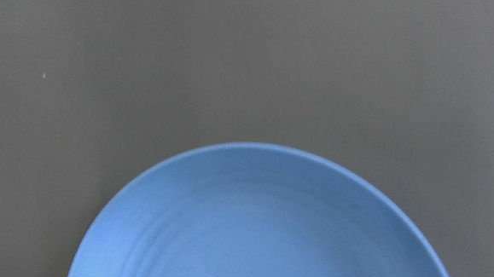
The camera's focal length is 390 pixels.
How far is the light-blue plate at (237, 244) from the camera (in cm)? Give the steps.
True size ≈ 20.3 cm
Edges: (76, 255), (435, 255)
Size in pixels = 435 − 76 = 359 px
Depth = focal length × true size ÷ size in pixels = 390 × 20.3 ÷ 359 = 22.1 cm
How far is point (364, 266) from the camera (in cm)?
22.4
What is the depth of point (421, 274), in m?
0.209
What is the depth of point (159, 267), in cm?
25.2
